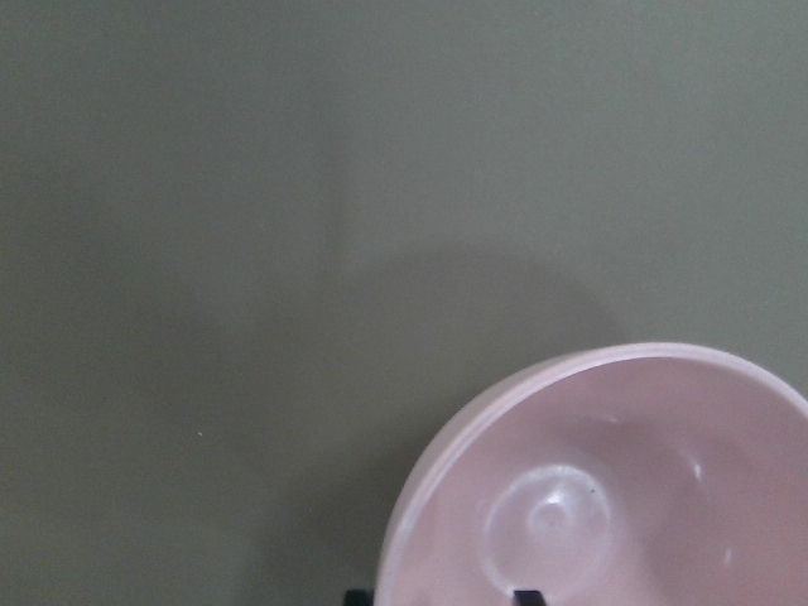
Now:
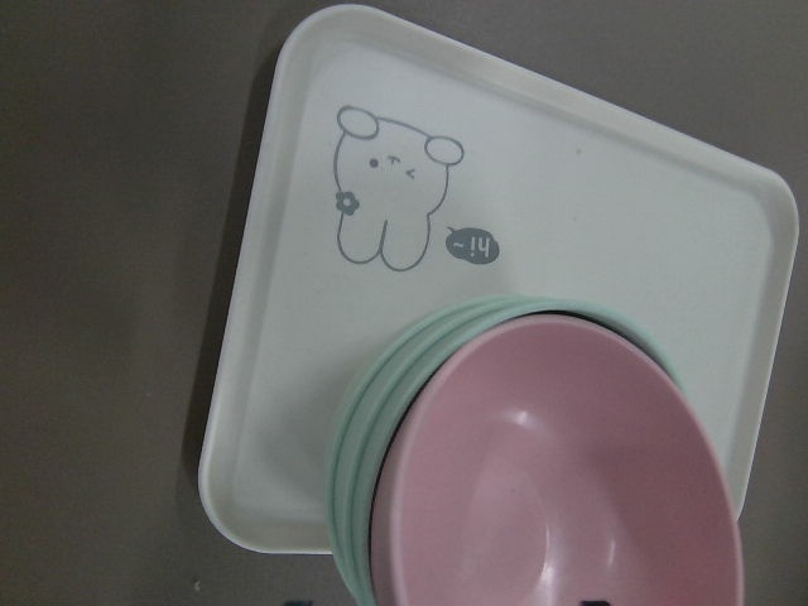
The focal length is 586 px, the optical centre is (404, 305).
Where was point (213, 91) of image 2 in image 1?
out of view
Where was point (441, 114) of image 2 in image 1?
out of view
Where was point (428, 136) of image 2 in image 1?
out of view
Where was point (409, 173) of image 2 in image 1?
out of view
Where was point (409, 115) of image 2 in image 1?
out of view
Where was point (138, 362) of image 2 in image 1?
out of view
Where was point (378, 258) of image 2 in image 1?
out of view
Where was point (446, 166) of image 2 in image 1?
out of view
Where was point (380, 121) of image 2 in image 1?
out of view
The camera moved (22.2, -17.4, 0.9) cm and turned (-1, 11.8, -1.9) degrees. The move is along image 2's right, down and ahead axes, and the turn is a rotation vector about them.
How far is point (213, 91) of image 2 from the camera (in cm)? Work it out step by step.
Same point in image 1: out of view, so can't triangulate
Estimated depth ≈ 22.5 cm
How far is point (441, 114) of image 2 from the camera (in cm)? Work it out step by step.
Same point in image 1: out of view, so can't triangulate
Estimated depth ≈ 26.0 cm
